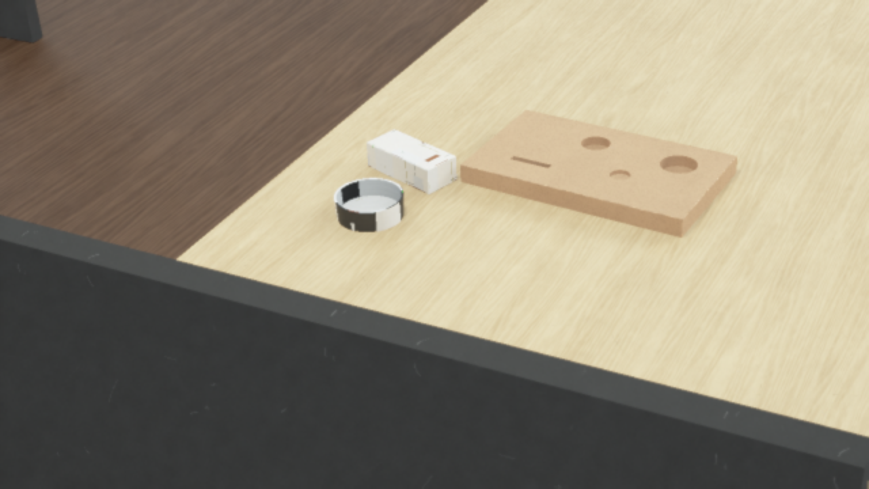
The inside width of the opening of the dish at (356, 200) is 5.4 cm.
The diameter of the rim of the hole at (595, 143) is 2.6 cm.
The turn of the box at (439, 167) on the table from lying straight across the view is 46°.
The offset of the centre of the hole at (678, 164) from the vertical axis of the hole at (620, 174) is 5.3 cm.
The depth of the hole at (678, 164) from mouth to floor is 1.0 cm.
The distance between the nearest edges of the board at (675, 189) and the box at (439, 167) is 0.4 cm.
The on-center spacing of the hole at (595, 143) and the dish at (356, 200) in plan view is 21.0 cm.
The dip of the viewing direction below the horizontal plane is 32°.
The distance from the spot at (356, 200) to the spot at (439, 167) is 7.5 cm.
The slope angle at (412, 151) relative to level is 0°.
